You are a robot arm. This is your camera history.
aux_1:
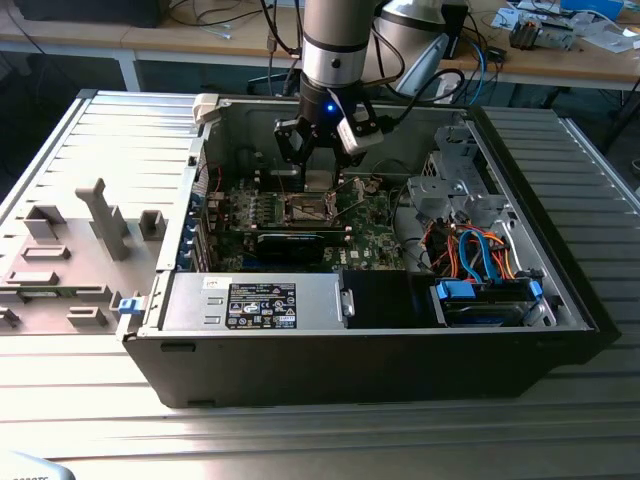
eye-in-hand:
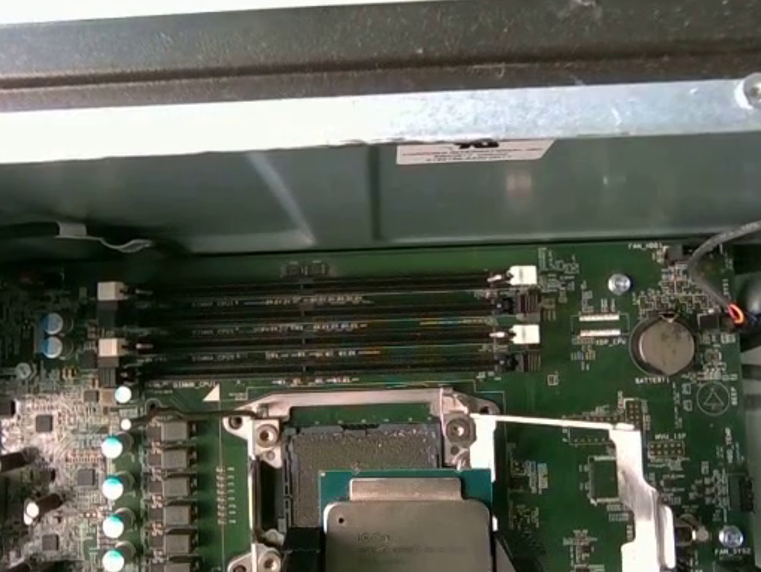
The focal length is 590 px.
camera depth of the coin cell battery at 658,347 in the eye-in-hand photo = 21.4 centimeters
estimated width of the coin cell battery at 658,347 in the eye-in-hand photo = 2.3 centimeters
